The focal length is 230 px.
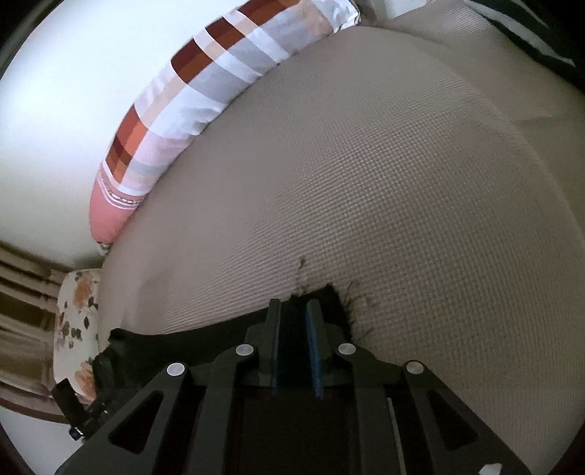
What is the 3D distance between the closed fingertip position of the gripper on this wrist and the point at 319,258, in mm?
41

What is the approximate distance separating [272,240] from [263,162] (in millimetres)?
90

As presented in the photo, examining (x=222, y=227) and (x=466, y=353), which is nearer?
(x=466, y=353)

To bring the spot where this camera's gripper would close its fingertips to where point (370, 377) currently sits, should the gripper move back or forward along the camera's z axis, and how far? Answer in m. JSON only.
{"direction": "back", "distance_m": 0.065}

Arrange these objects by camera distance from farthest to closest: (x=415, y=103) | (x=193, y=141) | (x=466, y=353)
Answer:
(x=193, y=141) > (x=415, y=103) > (x=466, y=353)

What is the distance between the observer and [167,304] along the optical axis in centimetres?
25.8

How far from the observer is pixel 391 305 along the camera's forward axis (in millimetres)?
115

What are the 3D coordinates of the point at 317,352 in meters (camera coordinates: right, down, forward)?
(0.010, 0.041, 0.081)

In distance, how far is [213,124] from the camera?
0.337 m

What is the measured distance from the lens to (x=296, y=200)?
17.6cm

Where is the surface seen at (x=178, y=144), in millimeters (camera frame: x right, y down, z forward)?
(-214, -198, 360)

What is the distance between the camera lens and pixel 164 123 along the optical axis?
29.7cm

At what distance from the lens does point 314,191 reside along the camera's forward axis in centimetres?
16.9

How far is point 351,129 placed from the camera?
16.4cm

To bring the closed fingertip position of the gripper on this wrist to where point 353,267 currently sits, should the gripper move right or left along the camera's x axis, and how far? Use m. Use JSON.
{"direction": "right", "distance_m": 0.037}

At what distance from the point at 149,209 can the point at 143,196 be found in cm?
7.8

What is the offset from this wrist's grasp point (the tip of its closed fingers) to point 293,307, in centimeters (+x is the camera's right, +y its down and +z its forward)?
(0.1, 0.2, 1.8)

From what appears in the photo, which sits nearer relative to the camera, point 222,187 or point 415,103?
point 415,103

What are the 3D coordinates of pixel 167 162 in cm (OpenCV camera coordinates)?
(-25.3, -17.9, 39.3)

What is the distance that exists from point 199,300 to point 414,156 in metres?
0.230

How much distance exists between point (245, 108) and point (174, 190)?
182 mm

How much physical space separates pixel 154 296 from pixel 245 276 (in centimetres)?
20.1

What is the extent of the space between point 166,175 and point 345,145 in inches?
15.66

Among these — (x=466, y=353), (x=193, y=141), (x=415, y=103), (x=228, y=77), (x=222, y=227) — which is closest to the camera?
(x=466, y=353)

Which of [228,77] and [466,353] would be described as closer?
[466,353]

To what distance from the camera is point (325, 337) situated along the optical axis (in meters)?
0.090

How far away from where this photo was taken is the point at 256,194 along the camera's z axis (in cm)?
20.8
